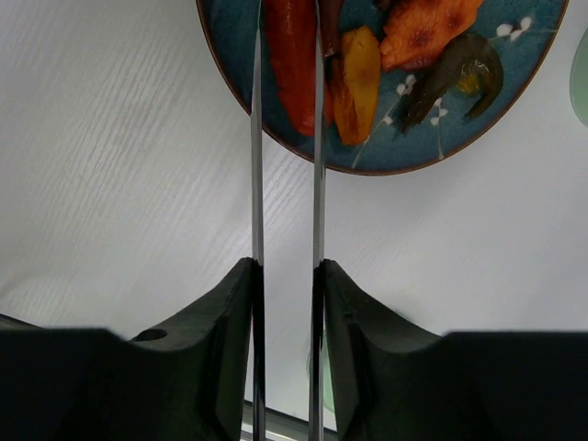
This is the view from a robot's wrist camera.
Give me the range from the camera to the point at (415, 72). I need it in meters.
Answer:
Roughly 0.226 meters.
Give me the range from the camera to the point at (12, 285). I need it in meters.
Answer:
Roughly 0.247 meters.
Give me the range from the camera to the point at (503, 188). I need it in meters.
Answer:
Roughly 0.285 meters.
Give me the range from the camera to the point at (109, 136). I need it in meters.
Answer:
Roughly 0.222 meters.
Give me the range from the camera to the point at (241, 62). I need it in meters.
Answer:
Roughly 0.195 meters.
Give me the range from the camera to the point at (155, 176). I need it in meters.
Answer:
Roughly 0.236 meters.
